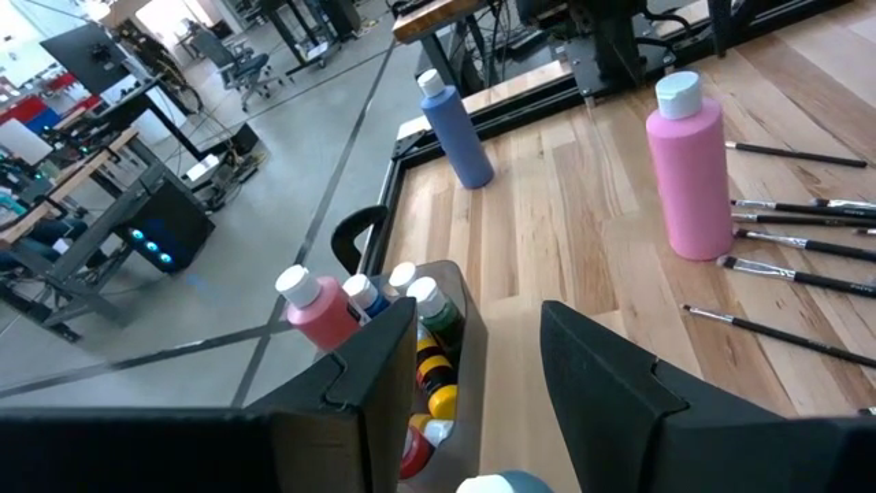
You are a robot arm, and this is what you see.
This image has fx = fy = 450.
**Question:** Comparing the white cap seen at x=679, y=91 with the pink paint bottle seen at x=686, y=129, is it an error to call the white cap seen at x=679, y=91 the larger one?
**Answer:** yes

**Question:** If you set aside whichever of the tall blue bottle seen at x=442, y=107 and the white cap seen at x=679, y=91 is farther from the camera, is the white cap seen at x=679, y=91 what remains?
**Answer:** yes

**Question:** Which direction should a lid resting on the pink paint bottle seen at x=686, y=129 be shifted in the image to cover the tall blue bottle seen at x=442, y=107 instead, right or left?
**Answer:** left

**Question:** If each half of the frame held a separate inventory, which half's inventory, left or right, would be missing the white cap seen at x=679, y=91?
**Answer:** left

**Question:** A case fits the pink paint bottle seen at x=686, y=129 snugly. Would there be room to spare if the white cap seen at x=679, y=91 were put in it instead?
**Answer:** yes

**Question:** Rotate this picture by 180°. Which side is the tall blue bottle seen at x=442, y=107 on relative to the white cap seen at x=679, y=91, right or left?
**Answer:** right

